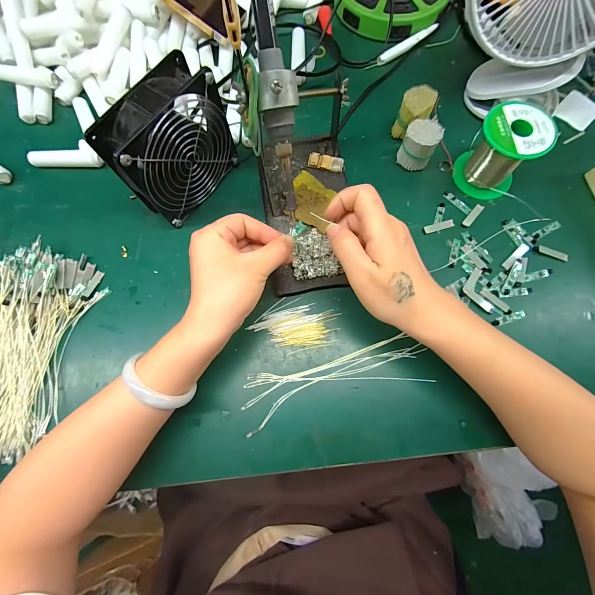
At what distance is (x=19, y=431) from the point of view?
0.931ft

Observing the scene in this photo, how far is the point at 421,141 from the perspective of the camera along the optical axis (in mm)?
315

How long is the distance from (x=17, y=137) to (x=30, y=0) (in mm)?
182

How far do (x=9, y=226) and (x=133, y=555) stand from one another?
32.19 inches

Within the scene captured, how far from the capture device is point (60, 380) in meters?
0.304

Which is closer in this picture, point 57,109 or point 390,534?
point 390,534

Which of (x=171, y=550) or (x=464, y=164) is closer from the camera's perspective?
(x=464, y=164)

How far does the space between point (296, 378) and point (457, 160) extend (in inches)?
12.73

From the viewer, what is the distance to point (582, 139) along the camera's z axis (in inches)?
14.31

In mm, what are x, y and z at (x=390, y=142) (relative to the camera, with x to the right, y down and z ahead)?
(118, -197, 371)

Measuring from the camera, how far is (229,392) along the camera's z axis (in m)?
0.294

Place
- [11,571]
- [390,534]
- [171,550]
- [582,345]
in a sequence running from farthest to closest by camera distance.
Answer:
[171,550]
[582,345]
[390,534]
[11,571]

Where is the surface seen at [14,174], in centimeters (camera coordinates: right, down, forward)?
(-36.2, -15.7, 37.2)

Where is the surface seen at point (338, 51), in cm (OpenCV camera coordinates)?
(5.7, -34.4, 40.8)

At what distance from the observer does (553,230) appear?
1.081 feet

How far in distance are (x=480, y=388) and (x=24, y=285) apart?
1.438 feet

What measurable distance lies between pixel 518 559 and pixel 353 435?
1.092 metres

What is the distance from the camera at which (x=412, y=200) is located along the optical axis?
347 mm

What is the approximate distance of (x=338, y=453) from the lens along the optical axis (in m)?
0.277

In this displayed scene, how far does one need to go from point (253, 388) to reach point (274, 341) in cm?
5.1

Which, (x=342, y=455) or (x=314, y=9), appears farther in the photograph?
(x=314, y=9)

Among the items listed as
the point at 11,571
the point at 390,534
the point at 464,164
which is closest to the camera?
the point at 11,571

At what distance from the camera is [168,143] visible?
0.268 m
